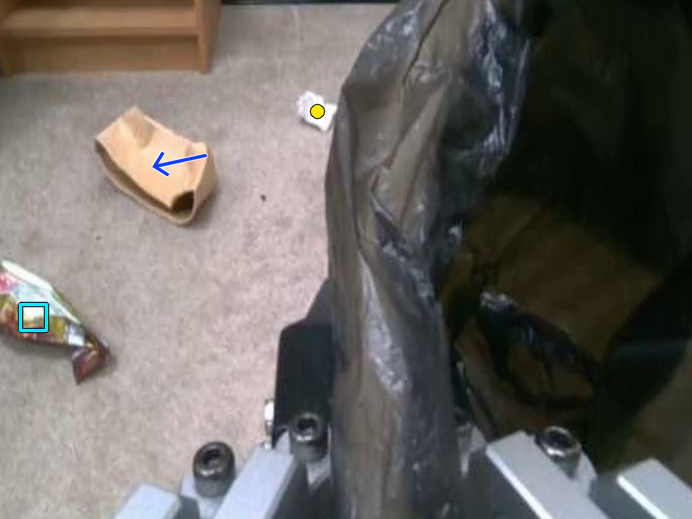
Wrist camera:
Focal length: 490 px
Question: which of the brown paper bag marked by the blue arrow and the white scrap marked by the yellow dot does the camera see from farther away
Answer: white scrap

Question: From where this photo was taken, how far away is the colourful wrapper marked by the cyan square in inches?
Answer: 21.1

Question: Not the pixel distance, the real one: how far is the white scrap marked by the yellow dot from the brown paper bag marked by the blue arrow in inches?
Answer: 11.3

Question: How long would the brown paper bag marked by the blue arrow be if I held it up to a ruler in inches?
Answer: 7.1

